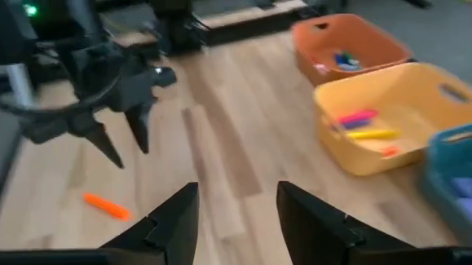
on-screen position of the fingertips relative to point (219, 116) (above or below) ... below
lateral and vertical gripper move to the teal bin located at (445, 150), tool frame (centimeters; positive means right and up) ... [+29.6, -7.2]
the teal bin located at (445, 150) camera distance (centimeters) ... 34.9
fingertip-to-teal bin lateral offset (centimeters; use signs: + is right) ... +29.6
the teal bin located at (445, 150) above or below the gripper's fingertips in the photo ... above
